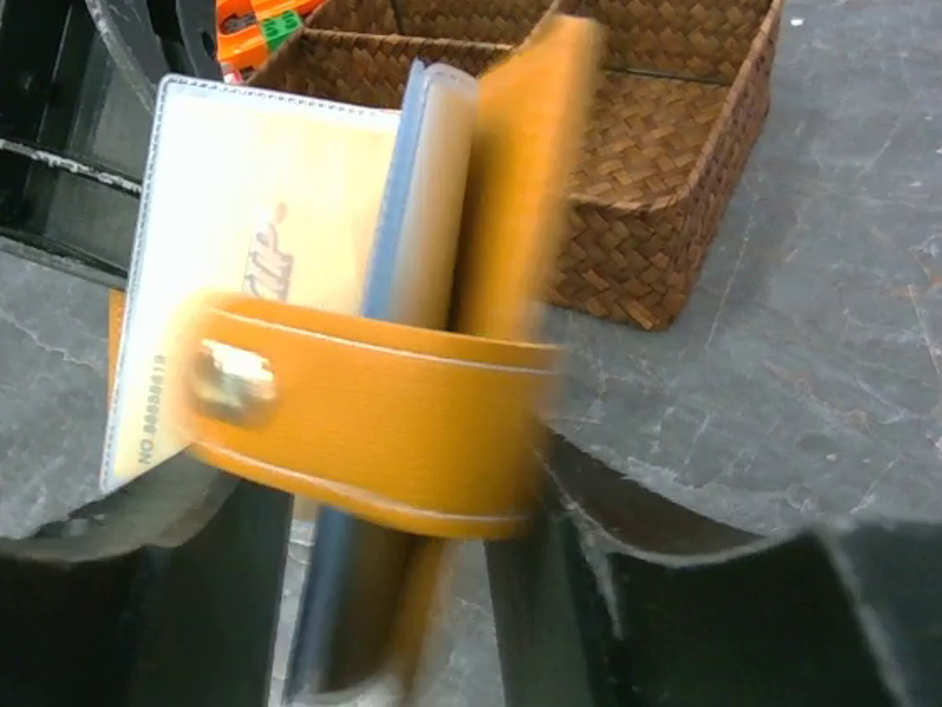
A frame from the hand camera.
The distance from the camera to the beige credit card seen at [269, 161] is 14.5 cm.
Laterally, the beige credit card seen at [269, 161] lies away from the gripper tips by 2.3 cm left.
Relative to the camera, the woven divided tray seen at [446, 7] sits at a depth of 48.1 cm.
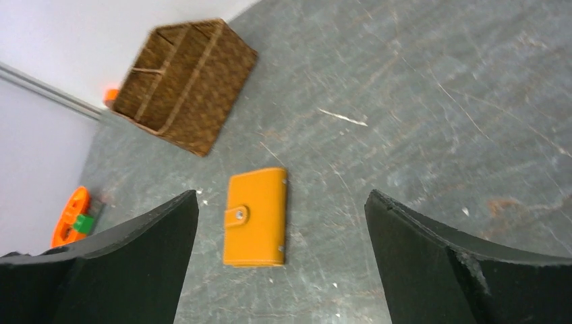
The distance from the camera to the brown woven tray seen at [191, 86] is 39.4 cm.
Laterally, the brown woven tray seen at [191, 86] lies away from the gripper tips by 12.4 cm left.
